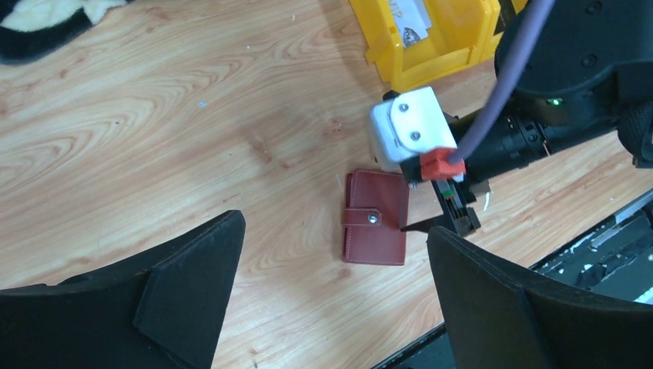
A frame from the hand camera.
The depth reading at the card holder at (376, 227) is 36.9 centimeters.
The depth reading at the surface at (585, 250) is 45.4 centimeters.
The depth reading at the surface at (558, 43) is 16.8 centimeters.
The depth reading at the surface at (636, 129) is 19.0 centimeters.
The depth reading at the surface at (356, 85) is 39.4 centimeters.
